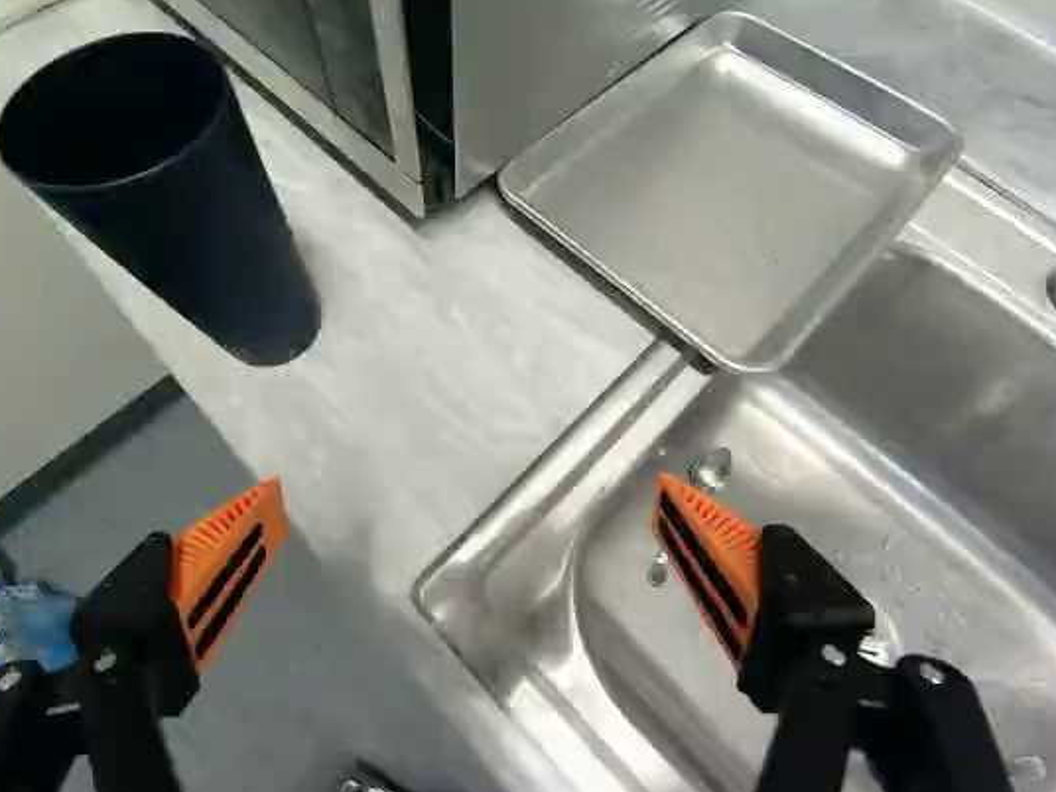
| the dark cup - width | 3.1 in |
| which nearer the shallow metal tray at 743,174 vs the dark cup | the dark cup |
